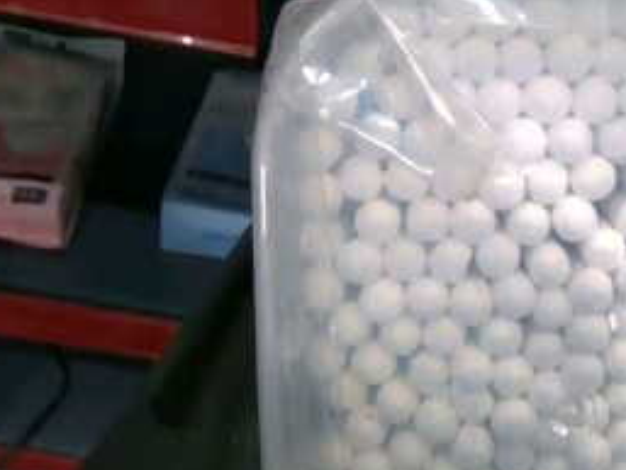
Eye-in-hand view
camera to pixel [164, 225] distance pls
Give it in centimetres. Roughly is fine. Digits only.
73
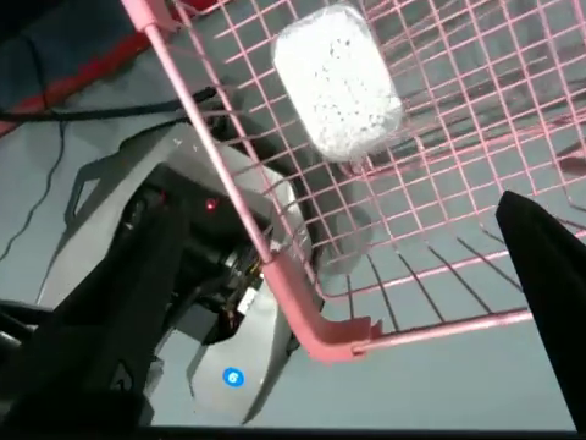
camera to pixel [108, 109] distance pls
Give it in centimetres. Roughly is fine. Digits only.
103
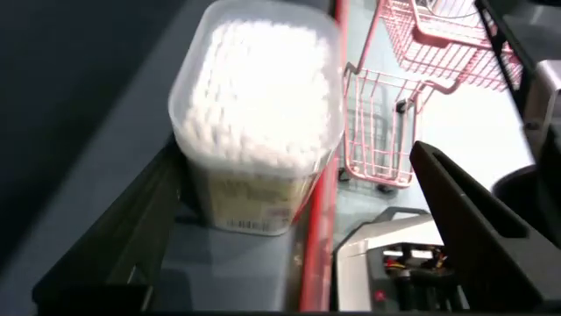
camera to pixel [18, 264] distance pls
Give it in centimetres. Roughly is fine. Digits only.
14
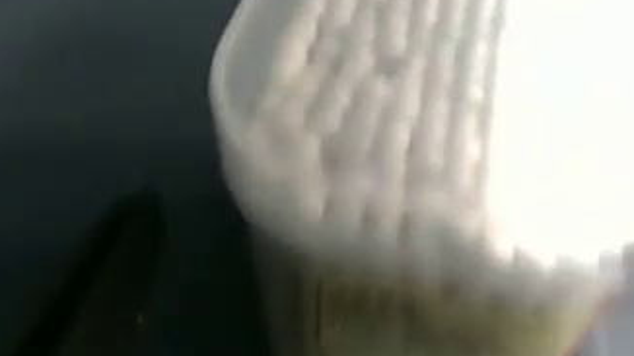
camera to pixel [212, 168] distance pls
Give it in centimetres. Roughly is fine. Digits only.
18
